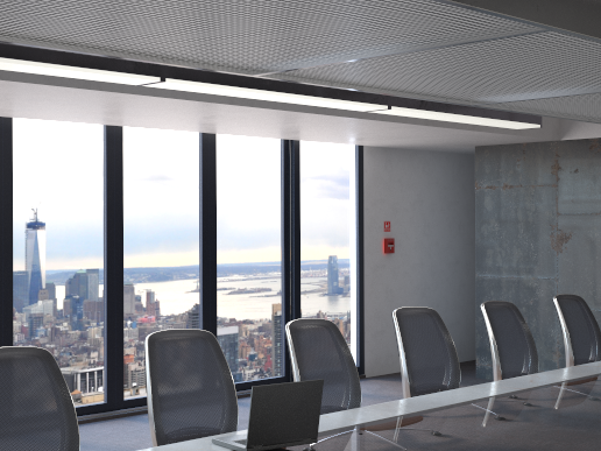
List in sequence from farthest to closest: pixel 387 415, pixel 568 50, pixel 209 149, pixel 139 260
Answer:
pixel 209 149
pixel 139 260
pixel 387 415
pixel 568 50

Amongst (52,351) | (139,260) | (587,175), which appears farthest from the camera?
(587,175)

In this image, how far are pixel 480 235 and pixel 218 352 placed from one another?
689 cm

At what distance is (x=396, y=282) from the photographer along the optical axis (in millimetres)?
11956

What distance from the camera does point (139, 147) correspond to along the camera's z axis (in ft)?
30.3

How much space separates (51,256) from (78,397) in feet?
4.09

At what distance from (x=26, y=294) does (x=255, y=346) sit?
279 centimetres

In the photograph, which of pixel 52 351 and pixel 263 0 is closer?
pixel 263 0

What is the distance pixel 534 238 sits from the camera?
36.5ft

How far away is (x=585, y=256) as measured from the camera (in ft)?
35.3

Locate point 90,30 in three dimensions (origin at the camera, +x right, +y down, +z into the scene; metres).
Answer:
(-0.69, -0.64, 3.33)

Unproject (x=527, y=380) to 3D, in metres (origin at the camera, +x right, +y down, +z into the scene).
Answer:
(1.33, 0.92, 6.30)

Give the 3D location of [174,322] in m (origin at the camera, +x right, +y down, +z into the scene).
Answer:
(-1.18, 0.90, 9.55)

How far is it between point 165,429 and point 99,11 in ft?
7.82

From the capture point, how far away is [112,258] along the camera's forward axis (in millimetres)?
8985

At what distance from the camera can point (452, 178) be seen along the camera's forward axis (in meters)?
12.8

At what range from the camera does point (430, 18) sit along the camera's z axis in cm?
326

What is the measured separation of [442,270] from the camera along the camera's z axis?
12.6 metres

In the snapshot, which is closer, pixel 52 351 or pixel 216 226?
pixel 52 351

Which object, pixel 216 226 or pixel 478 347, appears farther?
pixel 478 347

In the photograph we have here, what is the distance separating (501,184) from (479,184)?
27 centimetres

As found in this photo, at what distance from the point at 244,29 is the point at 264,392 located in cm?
154

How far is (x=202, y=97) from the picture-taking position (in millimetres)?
7162
